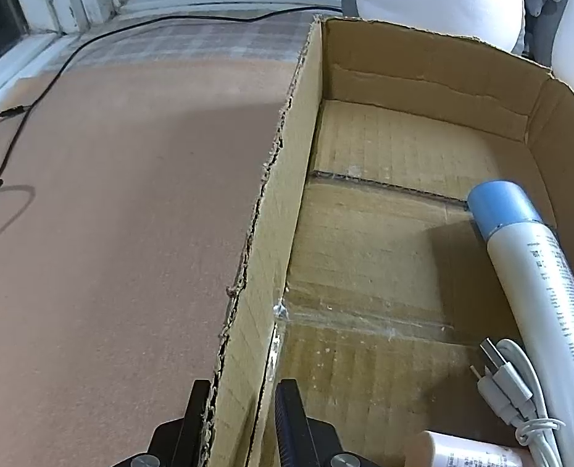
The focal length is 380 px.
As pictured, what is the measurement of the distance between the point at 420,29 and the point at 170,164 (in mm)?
176

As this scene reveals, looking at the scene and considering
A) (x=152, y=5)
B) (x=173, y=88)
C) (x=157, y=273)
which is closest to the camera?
(x=157, y=273)

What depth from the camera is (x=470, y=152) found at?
21.9 centimetres

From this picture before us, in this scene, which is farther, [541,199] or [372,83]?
[372,83]

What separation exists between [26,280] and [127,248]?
0.062 m

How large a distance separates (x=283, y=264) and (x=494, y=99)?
193mm

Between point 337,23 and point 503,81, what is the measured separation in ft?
0.375

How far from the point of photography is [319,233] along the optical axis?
6.99 inches

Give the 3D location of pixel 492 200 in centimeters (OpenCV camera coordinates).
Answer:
(9.7, -1.9, 16.0)

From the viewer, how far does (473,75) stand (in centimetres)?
21.4

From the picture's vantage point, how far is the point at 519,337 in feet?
0.459

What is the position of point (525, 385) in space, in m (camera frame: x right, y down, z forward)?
(0.085, 0.048, 0.105)

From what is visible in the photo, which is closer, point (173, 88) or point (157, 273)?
point (157, 273)

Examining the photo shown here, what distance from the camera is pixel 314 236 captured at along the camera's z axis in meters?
0.177

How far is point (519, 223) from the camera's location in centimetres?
14.7

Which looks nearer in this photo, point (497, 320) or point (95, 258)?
point (497, 320)

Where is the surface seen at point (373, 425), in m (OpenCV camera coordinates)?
(0.033, 0.069, 0.123)

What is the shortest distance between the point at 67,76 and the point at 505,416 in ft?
1.371

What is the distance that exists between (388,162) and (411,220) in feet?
0.135

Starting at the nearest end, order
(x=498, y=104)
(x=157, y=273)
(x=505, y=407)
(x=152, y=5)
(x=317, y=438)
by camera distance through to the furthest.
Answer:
1. (x=317, y=438)
2. (x=505, y=407)
3. (x=157, y=273)
4. (x=498, y=104)
5. (x=152, y=5)

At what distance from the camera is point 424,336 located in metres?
0.145

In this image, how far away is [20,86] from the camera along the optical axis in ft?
0.999

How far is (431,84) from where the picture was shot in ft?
0.743
